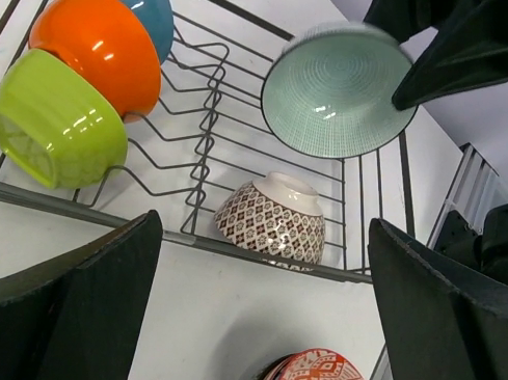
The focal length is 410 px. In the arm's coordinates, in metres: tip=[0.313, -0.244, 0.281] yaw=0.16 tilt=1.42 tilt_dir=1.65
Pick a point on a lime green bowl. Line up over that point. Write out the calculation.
Lime green bowl: pixel (56, 127)
Where the gripper would land: (119, 326)
Offset right in the image ~ -0.086 m
Offset up in the image ~ 0.102 m
Image right, in the arm's axes = (cos(yaw), sin(yaw)) = (cos(0.16), sin(0.16)) = (0.987, 0.159)
Image up, in the arm's axes = (-sin(yaw), cos(yaw)) = (-0.159, 0.987)
Move = offset right * image right + offset up * image up = -0.086 * (0.987, 0.159) + 0.102 * (-0.159, 0.987) = (-0.101, 0.087) m
New position = tip + move = (0.313, -0.244) + (-0.101, 0.087) = (0.212, -0.157) m
Distance to move = sqrt((-0.101)**2 + 0.087**2) = 0.133 m
Lined up before the move (within 0.02 m)? 0.133 >= 0.02, so no
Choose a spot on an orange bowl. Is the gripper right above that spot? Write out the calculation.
Orange bowl: pixel (86, 28)
Where the gripper would land: (119, 326)
Offset right in the image ~ -0.089 m
Offset up in the image ~ 0.184 m
Image right, in the arm's axes = (cos(yaw), sin(yaw)) = (cos(0.16), sin(0.16)) = (0.987, 0.159)
Image up, in the arm's axes = (-sin(yaw), cos(yaw)) = (-0.159, 0.987)
Move = offset right * image right + offset up * image up = -0.089 * (0.987, 0.159) + 0.184 * (-0.159, 0.987) = (-0.117, 0.167) m
New position = tip + move = (0.313, -0.244) + (-0.117, 0.167) = (0.196, -0.077) m
Distance to move = sqrt((-0.117)**2 + 0.167**2) = 0.204 m
Lined up (within 0.02 m)? 0.204 >= 0.02, so no
